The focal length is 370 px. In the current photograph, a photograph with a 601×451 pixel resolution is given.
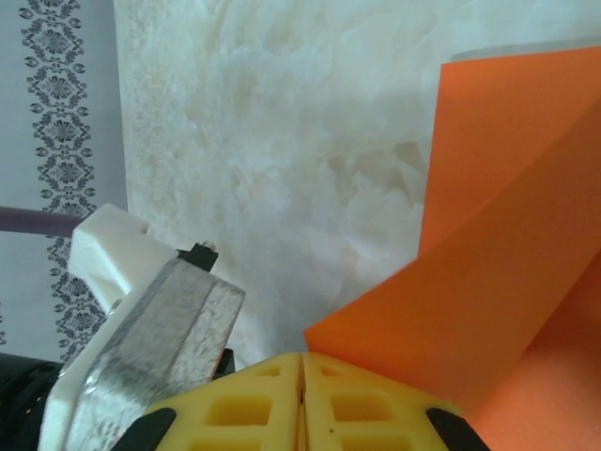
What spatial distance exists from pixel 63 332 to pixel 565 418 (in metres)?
0.67

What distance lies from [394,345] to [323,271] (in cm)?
9.0

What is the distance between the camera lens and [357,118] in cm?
14.0

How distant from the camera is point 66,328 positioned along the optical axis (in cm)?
57.9

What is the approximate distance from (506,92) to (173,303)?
0.315ft

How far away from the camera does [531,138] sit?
87 mm

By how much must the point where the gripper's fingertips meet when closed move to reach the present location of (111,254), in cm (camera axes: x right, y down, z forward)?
(-5.3, -2.8, 0.9)

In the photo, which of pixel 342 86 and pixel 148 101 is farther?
pixel 148 101

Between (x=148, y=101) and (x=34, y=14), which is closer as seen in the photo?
(x=148, y=101)

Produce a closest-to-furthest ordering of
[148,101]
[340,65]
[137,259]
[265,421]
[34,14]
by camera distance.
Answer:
[265,421], [137,259], [340,65], [148,101], [34,14]

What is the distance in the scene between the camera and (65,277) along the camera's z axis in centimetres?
56.5

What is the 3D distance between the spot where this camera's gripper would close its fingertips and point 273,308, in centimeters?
11.5

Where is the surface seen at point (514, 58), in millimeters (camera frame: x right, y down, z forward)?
(53, -42, 90)

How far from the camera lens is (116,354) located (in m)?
0.07

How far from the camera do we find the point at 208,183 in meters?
0.27

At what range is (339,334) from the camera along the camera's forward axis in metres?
0.09

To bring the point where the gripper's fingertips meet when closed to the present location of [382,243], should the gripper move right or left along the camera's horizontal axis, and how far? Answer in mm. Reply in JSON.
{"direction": "right", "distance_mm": 29}

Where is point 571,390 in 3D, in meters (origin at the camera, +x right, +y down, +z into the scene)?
(0.064, 0.038, 0.086)

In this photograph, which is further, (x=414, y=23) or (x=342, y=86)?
(x=342, y=86)

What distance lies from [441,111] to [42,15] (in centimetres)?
60.5

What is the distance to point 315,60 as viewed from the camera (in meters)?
0.16

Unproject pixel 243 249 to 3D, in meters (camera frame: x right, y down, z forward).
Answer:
(-0.036, 0.012, 0.231)

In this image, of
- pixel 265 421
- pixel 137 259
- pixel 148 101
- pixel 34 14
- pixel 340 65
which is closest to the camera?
pixel 265 421

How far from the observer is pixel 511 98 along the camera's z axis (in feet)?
0.30

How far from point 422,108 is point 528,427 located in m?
0.09

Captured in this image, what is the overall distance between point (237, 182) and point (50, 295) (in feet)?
1.62

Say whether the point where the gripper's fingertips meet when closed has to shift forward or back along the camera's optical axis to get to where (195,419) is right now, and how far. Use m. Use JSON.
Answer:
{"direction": "back", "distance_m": 0.033}
